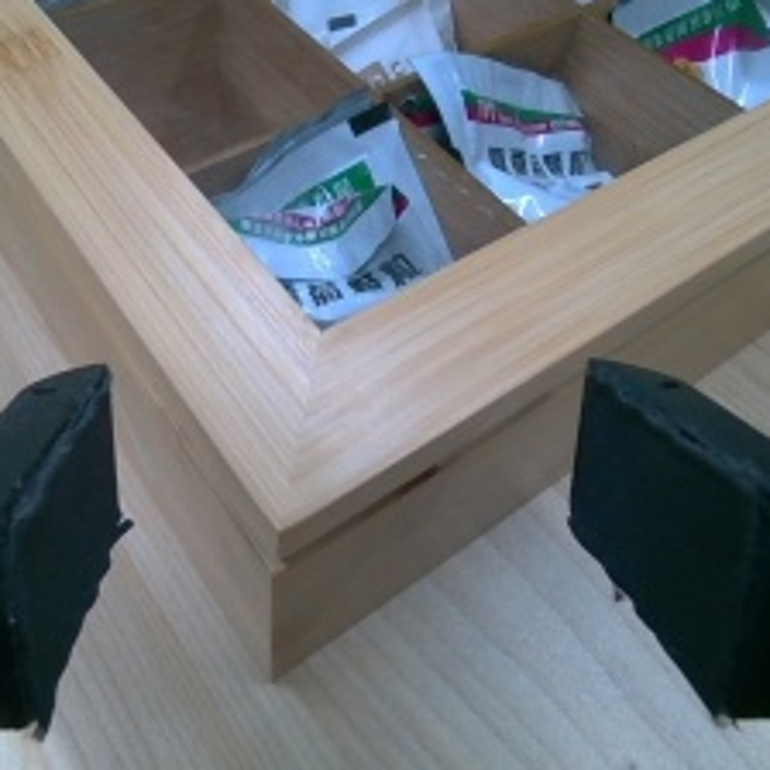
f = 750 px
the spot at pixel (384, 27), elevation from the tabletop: 6.2 cm.
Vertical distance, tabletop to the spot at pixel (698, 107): 7.2 cm.
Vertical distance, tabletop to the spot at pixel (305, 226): 6.6 cm.
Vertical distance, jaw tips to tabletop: 8.7 cm.
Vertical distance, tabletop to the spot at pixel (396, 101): 7.4 cm.
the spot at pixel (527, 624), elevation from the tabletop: 0.0 cm.
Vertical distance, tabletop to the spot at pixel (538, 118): 6.0 cm.
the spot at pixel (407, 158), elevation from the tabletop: 7.3 cm.
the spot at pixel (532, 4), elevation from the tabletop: 7.0 cm.
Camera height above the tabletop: 18.3 cm.
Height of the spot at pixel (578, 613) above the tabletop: 0.0 cm.
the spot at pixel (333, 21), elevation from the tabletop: 6.4 cm.
